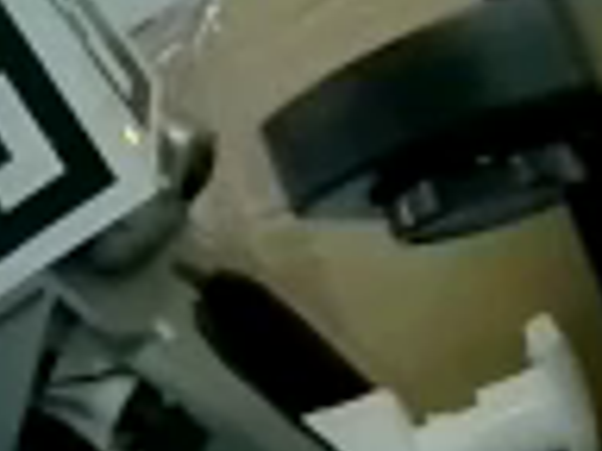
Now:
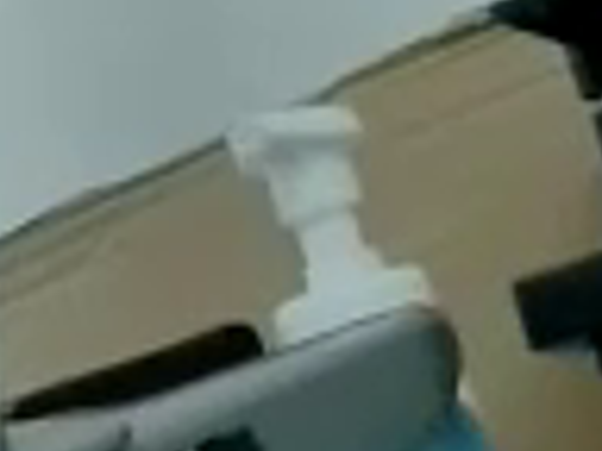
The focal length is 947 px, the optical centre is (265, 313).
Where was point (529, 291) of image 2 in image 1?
[282, 127]
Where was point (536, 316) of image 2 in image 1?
[294, 160]
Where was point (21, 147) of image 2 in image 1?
out of view
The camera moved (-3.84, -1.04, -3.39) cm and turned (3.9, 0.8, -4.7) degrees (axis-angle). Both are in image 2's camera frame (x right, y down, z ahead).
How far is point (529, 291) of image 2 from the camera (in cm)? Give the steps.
Match in image 1: (282, 127)
Lens distortion: small
With the camera's turn undone = (282, 127) rotated by (-3.9, -0.8, 4.7) degrees = (281, 195)
Shift in x = 281 − 529 = -248 px
Pixels from centre = 281 − 265 = 16 px
Depth = (focal length × move right − pixels from centre × move ahead) / shift = (947 × (-3.84) − 16 × (-3.39)) / (-248) = (-3636.48 − (-54.24)) / (-248) = -3582.24 / (-248) = 14.4 cm
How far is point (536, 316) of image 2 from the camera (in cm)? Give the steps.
Match in image 1: (294, 160)
Lens distortion: small
With the camera's turn undone = (294, 160) rotated by (-3.9, -0.8, 4.7) degrees = (290, 228)
Shift in x = 290 − 536 = -246 px
Pixels from centre = 290 − 265 = 25 px
Depth = (focal length × move right − pixels from centre × move ahead) / shift = (947 × (-3.84) − 25 × (-3.39)) / (-246) = (-3636.48 − (-84.75)) / (-246) = -3551.73 / (-246) = 14.4 cm
